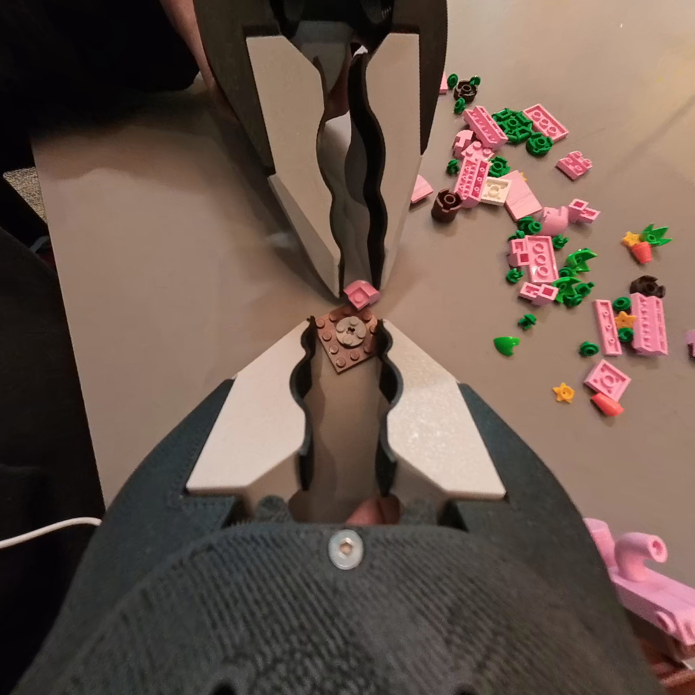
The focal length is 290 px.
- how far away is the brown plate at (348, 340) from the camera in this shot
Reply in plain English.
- Relative to the camera, the brown plate at (348, 340) sits at a depth of 15.3 centimeters.
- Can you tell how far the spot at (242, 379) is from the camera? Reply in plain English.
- From the viewpoint of this photo, the spot at (242, 379) is 9.3 centimeters away.
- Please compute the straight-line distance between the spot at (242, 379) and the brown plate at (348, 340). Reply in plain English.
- A string stretched from the spot at (242, 379) to the brown plate at (348, 340) would measure 7.0 centimeters.
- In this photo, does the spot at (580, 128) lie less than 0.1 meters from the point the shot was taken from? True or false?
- False.
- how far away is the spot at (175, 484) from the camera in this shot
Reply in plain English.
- The estimated depth of the spot at (175, 484) from the camera is 6.4 centimeters.
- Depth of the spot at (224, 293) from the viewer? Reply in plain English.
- The distance between the lens and the spot at (224, 293) is 16.5 centimeters.
